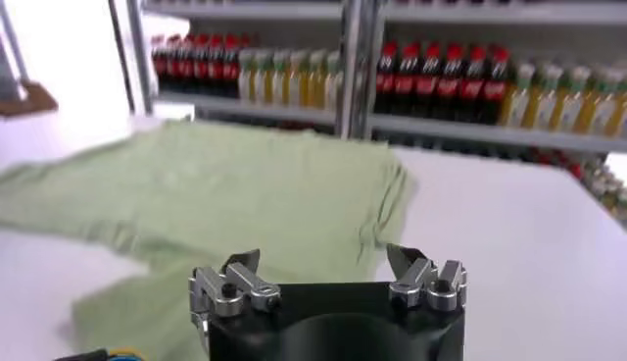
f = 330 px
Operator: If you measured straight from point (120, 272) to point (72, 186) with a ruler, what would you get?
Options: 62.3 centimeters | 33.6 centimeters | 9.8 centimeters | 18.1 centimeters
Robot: 18.1 centimeters
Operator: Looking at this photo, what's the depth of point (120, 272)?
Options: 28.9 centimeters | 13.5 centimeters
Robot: 28.9 centimeters
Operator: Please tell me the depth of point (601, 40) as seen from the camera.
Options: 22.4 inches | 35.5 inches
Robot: 35.5 inches
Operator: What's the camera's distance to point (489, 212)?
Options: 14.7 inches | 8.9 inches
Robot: 14.7 inches
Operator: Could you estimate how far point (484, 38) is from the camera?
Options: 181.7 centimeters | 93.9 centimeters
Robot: 93.9 centimeters
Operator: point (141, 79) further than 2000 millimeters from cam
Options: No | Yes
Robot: No
